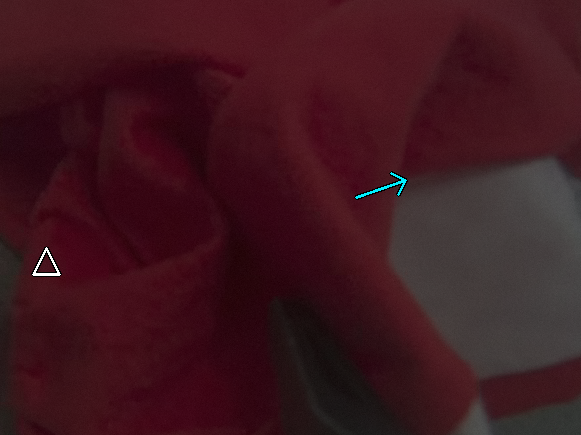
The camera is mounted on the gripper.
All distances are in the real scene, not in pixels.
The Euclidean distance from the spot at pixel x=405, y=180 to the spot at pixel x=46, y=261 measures 6 cm.
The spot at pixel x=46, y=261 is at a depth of 11 cm.
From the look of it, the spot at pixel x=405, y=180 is 11 cm from the camera.
